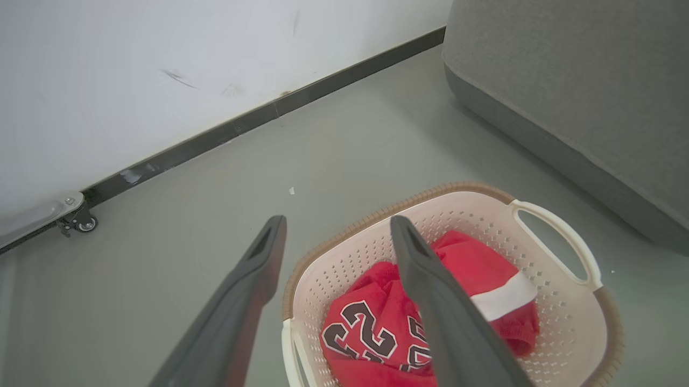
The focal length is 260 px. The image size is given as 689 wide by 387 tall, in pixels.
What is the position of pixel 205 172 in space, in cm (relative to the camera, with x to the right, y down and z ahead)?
(-31.1, -3.4, 58.7)

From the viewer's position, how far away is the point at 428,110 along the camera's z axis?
657 millimetres

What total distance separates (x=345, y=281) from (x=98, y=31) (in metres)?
0.54

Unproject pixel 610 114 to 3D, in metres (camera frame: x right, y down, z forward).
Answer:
(0.346, -0.096, 0.320)

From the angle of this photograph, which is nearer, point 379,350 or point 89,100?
point 379,350

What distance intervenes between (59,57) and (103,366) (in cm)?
48.6

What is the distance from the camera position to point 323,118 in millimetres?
665

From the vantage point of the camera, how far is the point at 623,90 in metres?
0.30

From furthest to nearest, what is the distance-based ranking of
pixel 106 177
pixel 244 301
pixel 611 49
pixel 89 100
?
pixel 106 177
pixel 89 100
pixel 611 49
pixel 244 301

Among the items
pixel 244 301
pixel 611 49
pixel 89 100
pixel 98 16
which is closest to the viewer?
pixel 244 301

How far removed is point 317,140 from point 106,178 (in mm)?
459

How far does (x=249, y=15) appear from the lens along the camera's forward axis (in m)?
0.48

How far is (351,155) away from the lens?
0.59 m

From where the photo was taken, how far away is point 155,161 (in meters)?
0.57

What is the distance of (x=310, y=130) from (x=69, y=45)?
1.450 feet

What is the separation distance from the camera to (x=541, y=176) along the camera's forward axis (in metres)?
0.52

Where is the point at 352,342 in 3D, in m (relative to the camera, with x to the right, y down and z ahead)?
(0.011, 0.190, 0.320)

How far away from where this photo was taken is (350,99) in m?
0.70

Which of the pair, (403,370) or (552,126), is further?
(552,126)

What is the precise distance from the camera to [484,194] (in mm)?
322

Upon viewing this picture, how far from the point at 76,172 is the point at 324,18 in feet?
1.97

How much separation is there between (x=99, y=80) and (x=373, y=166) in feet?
1.70

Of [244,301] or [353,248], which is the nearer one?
[244,301]
